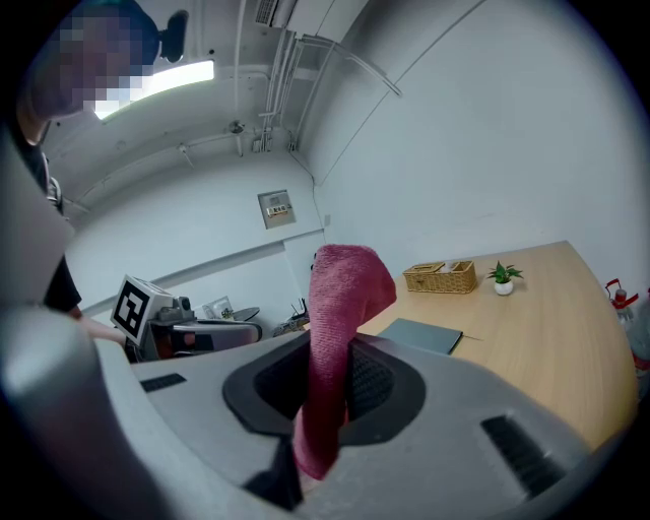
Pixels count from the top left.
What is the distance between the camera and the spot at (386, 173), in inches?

49.2 inches

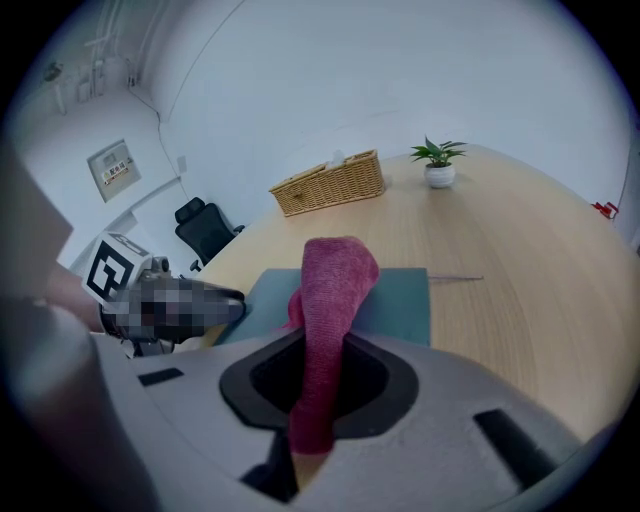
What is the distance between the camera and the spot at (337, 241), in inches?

4.4 inches

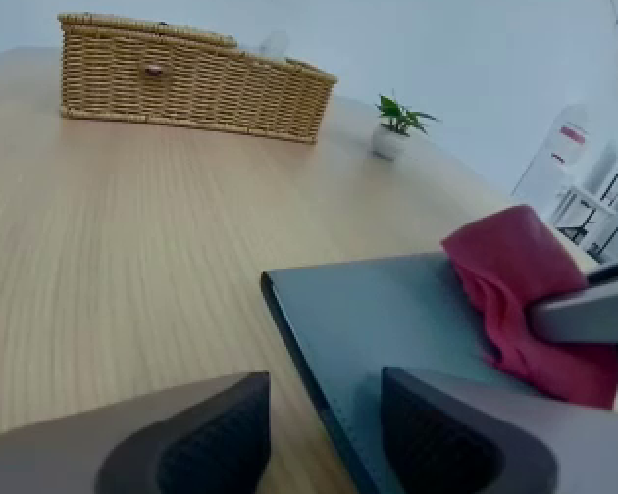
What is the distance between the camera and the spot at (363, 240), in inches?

9.2 inches

